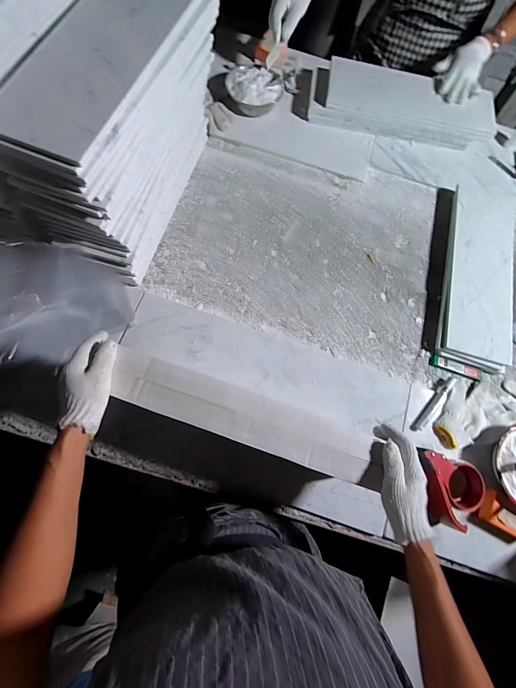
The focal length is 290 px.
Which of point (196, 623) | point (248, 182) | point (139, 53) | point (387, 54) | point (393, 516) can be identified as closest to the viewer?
point (196, 623)

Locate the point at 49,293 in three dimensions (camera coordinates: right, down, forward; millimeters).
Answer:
(-427, -102, 594)

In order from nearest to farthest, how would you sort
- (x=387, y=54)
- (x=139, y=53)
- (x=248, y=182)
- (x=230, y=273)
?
1. (x=139, y=53)
2. (x=230, y=273)
3. (x=248, y=182)
4. (x=387, y=54)

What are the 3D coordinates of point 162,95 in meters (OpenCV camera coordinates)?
(-0.160, -0.417, 0.487)

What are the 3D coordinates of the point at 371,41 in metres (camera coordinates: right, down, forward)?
(0.357, -0.956, 0.918)

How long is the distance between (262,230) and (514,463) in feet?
2.36

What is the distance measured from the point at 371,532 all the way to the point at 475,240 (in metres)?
0.70

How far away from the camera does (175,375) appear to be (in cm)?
43.9

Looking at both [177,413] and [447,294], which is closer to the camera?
[177,413]

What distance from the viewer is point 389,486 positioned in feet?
1.29

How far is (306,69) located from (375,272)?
66.5 centimetres

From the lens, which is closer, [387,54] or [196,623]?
[196,623]

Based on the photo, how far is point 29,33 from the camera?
437 millimetres

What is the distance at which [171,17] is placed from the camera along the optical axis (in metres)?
0.46

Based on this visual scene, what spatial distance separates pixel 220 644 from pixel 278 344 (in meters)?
0.48

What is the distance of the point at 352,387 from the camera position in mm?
625

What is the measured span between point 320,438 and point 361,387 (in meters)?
0.24

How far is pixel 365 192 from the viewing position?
77.7 cm

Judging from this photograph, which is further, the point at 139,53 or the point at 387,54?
the point at 387,54

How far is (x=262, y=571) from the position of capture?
0.30 meters

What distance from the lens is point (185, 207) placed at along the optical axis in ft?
2.35

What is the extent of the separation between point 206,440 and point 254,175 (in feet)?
2.16

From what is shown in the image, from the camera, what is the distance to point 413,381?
63.9cm
